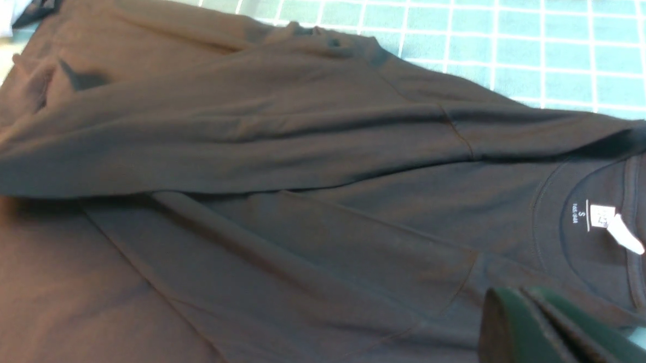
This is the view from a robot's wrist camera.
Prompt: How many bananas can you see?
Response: There are no bananas in view.

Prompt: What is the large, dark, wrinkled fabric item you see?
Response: It is a dark shirt.

Prompt: What distance is the collar at (642, 206) from the camera at? Give it in inches. Tell me briefly.
Response: Its depth is about 16.7 inches.

Prompt: Distance of the shirt at (283, 218) from the lens? Give it in inches. Tell me briefly.
Response: Approximately 18.0 inches.

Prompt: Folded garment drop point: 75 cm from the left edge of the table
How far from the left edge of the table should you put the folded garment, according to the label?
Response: 75 cm

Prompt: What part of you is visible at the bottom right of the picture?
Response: Gripper

